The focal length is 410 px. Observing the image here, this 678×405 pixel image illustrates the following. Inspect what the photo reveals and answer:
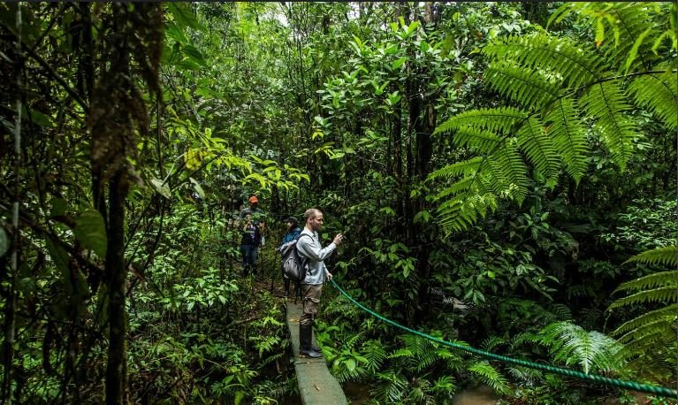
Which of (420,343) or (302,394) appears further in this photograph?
(420,343)

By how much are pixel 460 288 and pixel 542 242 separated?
1.19 m

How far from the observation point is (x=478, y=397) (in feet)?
15.9

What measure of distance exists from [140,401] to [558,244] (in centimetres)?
524

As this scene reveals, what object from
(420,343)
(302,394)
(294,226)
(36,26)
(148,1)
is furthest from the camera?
(294,226)

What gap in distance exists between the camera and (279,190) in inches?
313

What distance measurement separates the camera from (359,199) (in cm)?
591

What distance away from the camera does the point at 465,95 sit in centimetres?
489

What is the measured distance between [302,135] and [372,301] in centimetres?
324

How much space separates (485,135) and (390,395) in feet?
10.8

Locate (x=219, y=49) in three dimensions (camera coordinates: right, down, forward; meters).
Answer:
(-2.35, -3.02, 8.05)

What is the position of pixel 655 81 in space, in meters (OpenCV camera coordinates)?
(1.21, -0.46, 1.56)

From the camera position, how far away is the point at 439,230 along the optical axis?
504 cm

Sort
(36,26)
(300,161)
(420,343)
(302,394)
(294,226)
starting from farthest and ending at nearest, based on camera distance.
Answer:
(300,161) > (294,226) > (420,343) > (302,394) > (36,26)

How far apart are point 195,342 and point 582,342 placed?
4380 millimetres

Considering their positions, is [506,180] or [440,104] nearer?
[506,180]

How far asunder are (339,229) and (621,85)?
14.1 feet

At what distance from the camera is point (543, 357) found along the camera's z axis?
5.18m

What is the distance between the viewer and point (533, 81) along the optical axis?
6.49 feet

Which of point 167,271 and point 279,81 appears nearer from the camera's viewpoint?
point 167,271

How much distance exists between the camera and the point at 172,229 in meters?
4.89

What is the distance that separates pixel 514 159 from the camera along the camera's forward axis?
7.08 feet

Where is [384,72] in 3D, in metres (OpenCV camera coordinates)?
(0.50, -1.42, 4.49)
